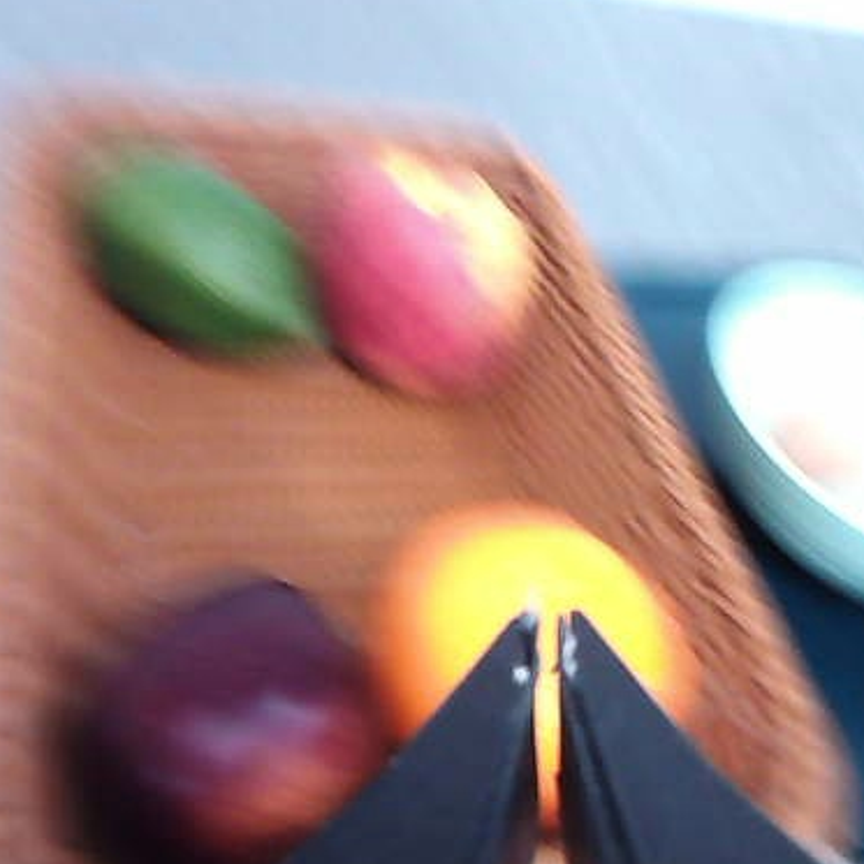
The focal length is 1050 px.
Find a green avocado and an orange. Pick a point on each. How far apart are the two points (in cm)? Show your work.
Green avocado: pixel (191, 253), depth ≈ 34.2 cm
Orange: pixel (478, 566), depth ≈ 27.0 cm
Difference in the image plane ≈ 13.3 cm
Depth difference = 34.2 - 27.0 = 7.2 cm
Total distance = sqrt(difference in the image plane^2 + depth difference^2) = sqrt(13.3^2 + 7.2^2) = 15.1 cm
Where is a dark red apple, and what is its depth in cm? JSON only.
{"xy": [232, 730], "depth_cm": 22.0}
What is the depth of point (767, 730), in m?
0.268
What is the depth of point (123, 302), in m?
0.366
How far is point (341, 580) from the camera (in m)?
0.324
